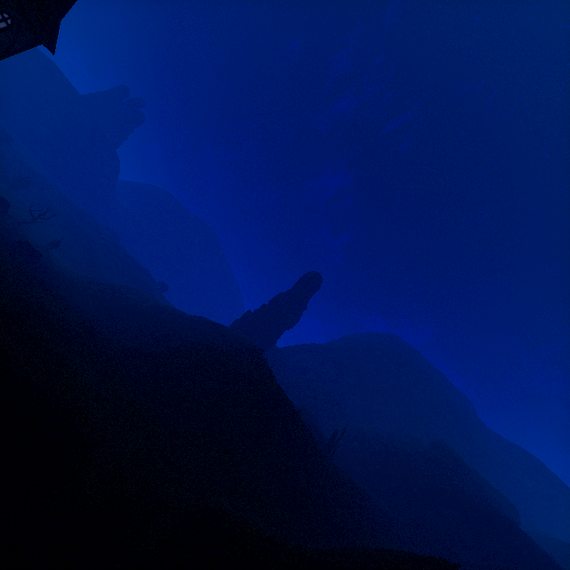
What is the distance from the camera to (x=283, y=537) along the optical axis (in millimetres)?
22922

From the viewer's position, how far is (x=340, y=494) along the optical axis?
3266cm

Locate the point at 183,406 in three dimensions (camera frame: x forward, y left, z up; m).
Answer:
(28.03, 10.03, -11.96)

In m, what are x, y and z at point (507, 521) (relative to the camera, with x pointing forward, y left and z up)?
(40.81, -31.82, -33.86)

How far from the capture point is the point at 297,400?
225ft

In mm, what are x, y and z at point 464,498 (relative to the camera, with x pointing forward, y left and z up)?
(43000, -27077, -32183)

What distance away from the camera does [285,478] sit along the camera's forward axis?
2670 cm

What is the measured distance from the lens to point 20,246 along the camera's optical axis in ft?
127

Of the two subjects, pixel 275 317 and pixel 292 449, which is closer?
pixel 292 449

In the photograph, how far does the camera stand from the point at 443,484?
148 ft

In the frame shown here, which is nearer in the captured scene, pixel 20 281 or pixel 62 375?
pixel 62 375

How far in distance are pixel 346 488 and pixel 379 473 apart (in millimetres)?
16377

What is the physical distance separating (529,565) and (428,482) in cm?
1293

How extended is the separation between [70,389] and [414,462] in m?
53.5

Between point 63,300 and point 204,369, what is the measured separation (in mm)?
20256

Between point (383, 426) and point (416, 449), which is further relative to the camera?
point (383, 426)

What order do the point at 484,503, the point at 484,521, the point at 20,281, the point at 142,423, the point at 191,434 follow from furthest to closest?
the point at 484,503 → the point at 484,521 → the point at 20,281 → the point at 191,434 → the point at 142,423

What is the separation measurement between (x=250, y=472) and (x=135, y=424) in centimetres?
1074

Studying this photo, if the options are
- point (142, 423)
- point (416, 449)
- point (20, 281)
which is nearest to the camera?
point (142, 423)

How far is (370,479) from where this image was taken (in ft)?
152

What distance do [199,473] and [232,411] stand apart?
6663 millimetres

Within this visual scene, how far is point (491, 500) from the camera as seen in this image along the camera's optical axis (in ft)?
168

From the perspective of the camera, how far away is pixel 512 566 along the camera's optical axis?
3525 cm
